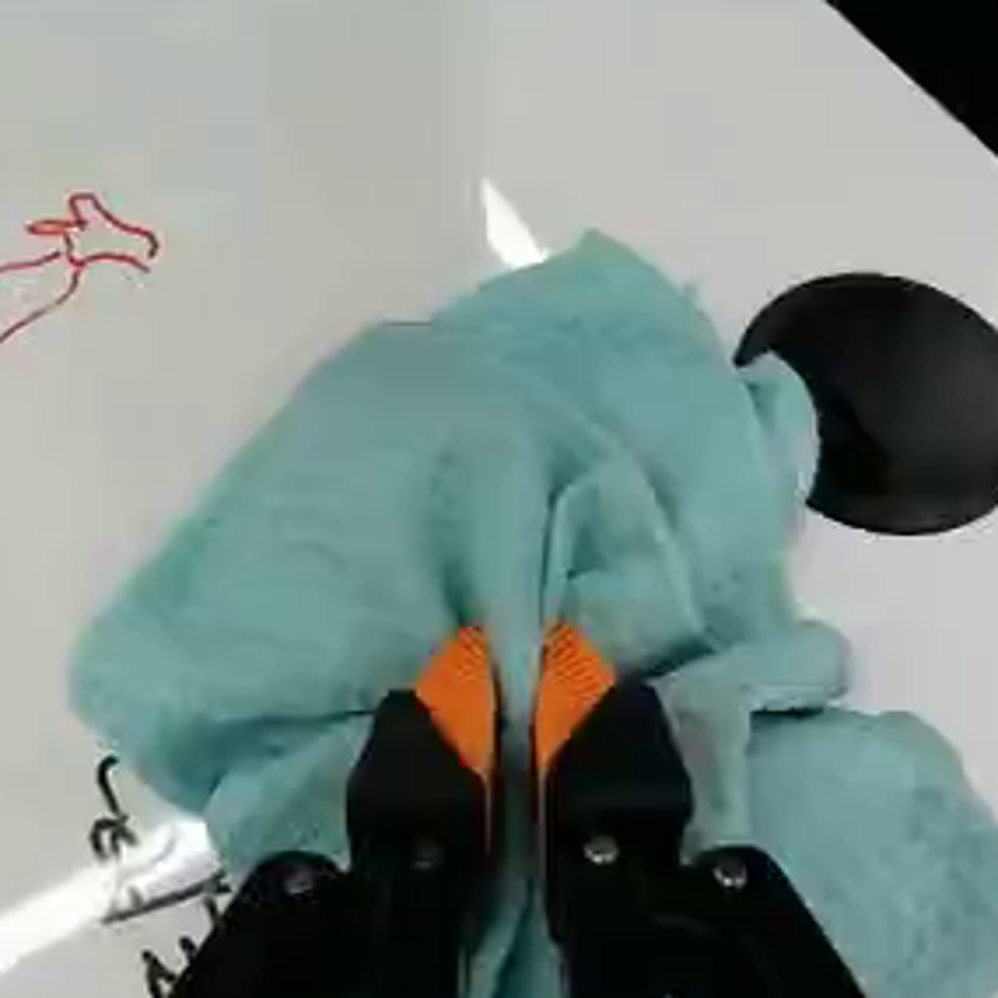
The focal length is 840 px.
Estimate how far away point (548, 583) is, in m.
0.196
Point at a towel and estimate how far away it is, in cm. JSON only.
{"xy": [544, 453], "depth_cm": 21.7}
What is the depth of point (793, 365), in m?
0.256
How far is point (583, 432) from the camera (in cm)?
22.2
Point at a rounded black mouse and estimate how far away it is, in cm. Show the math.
Position in the image: (926, 407)
Edges: (838, 277), (960, 522)
Apparent size = √((960 - 838)² + (522 - 277)²) = 274 px
Actual size ≈ 8.7 cm
Distance = focal length × actual size / apparent size = 840 × 8.7 / 274 = 26.7 cm
